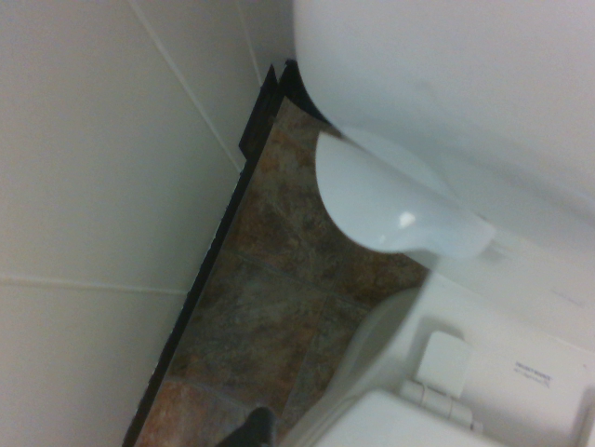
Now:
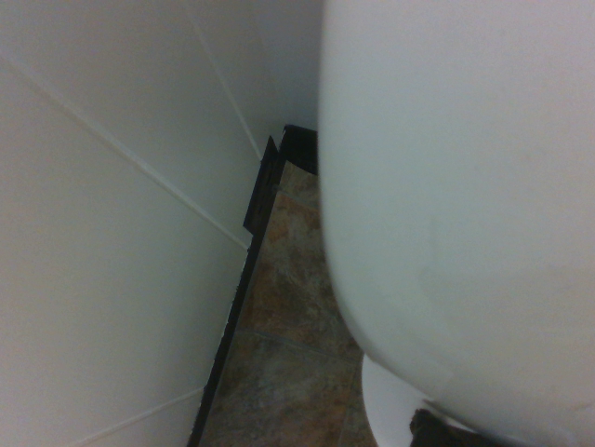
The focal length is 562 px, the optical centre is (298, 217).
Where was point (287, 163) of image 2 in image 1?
[285, 98]
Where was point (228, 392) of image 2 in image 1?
[207, 305]
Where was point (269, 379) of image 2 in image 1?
[246, 298]
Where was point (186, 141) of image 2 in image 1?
[196, 37]
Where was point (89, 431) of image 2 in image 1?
[87, 277]
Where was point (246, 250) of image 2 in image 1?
[239, 172]
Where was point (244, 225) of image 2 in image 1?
[240, 146]
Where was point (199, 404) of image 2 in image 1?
[180, 307]
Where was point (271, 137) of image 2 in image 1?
[272, 66]
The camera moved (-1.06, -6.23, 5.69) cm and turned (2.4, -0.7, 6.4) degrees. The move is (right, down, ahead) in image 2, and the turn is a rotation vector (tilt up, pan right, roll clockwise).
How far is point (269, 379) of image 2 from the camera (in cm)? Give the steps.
Match in image 1: (246, 298)
Lens distortion: small
Corrected for the turn = (246, 298) rotated by (-2.4, 0.7, -6.4) degrees = (263, 327)
Parallax in y = 327 − 379 = -52 px
Pixels from centre = 327 − 217 = 110 px
Depth = (focal length × move down − pixels from centre × move ahead) ÷ parallax = (562 × (-6.23) − 110 × 5.69) ÷ (-52) = (-3501.26 − 625.9) ÷ (-52) = -4127.16 ÷ (-52) = 79.4 cm
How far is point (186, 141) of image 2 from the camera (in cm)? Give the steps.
Match in image 1: (196, 37)
Lens distortion: small
Corrected for the turn = (196, 37) rotated by (-2.4, 0.7, -6.4) degrees = (186, 75)
Parallax in y = 75 − 141 = -66 px
Pixels from centre = 75 − 217 = -142 px
Depth = (focal length × move down − pixels from centre × move ahead) ÷ parallax = (562 × (-6.23) − (-142) × 5.69) ÷ (-66) = (-3501.26 − (-807.98)) ÷ (-66) = -2693.28 ÷ (-66) = 40.8 cm
